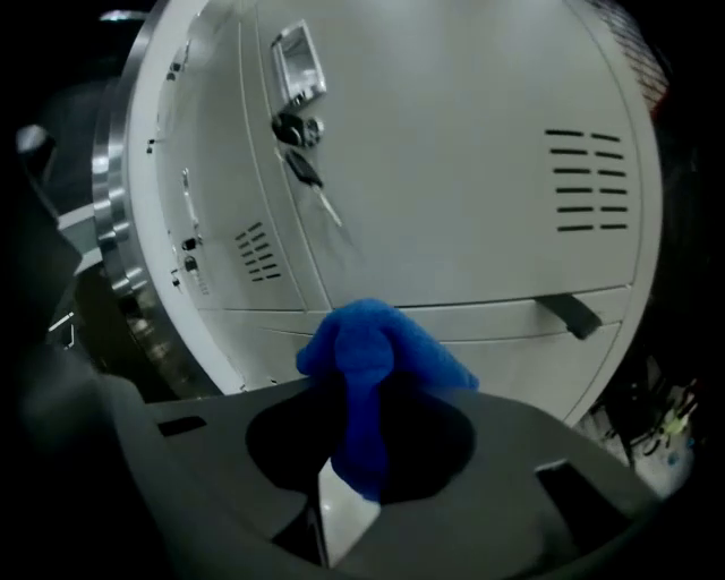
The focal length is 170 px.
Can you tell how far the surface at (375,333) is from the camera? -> Roughly 8.8 centimeters from the viewpoint.
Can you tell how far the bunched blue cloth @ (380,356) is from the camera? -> Roughly 8.8 centimeters from the viewpoint.
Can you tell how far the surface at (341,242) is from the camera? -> Roughly 13.1 centimeters from the viewpoint.
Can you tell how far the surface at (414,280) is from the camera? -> Roughly 12.1 centimeters from the viewpoint.
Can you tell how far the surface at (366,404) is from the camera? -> Roughly 8.6 centimeters from the viewpoint.
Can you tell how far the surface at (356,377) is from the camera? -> Roughly 8.8 centimeters from the viewpoint.
